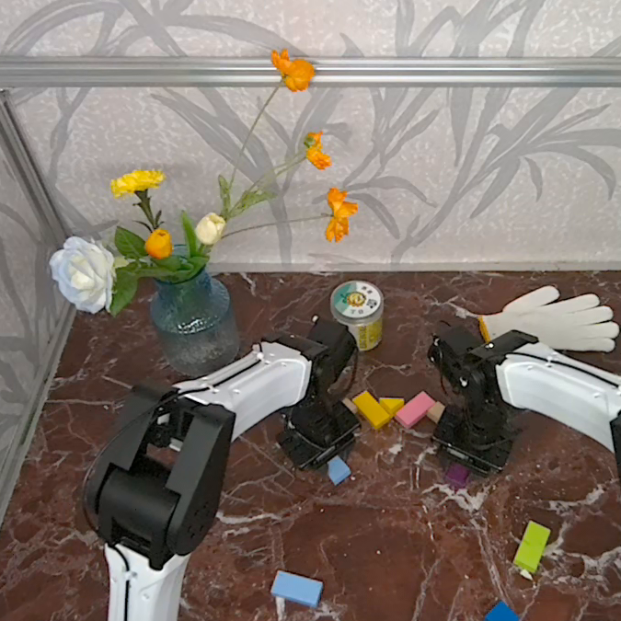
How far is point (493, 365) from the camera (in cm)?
73.3
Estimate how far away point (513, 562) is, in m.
0.888
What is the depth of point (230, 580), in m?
0.879
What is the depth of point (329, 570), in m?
0.887
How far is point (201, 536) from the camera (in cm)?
57.3
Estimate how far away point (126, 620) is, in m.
0.595
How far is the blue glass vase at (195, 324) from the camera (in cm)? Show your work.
True span ~ 11.2 cm
Opposite edges: (158, 333), (232, 316)
Apparent span = sqrt((232 - 158)**2 + (333 - 316)**2) = 76 px
Focal length ~ 680 px
Depth = focal length * true span / apparent span = 680 * 11.2 / 76 = 100.2 cm
